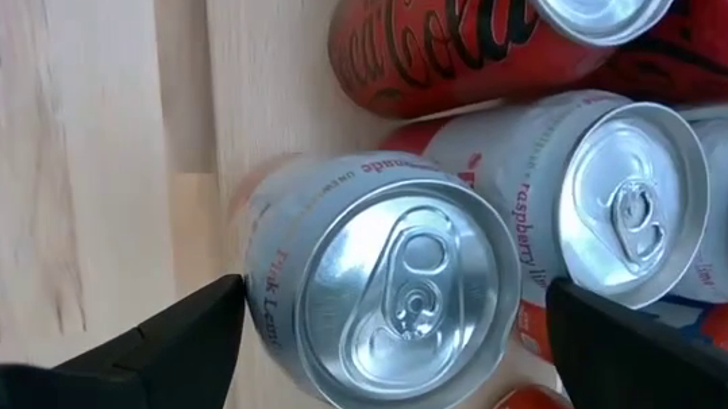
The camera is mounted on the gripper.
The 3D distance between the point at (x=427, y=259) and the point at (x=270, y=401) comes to 154 mm.
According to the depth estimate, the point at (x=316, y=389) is 86 mm from the camera.
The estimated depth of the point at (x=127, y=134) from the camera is 217 mm.
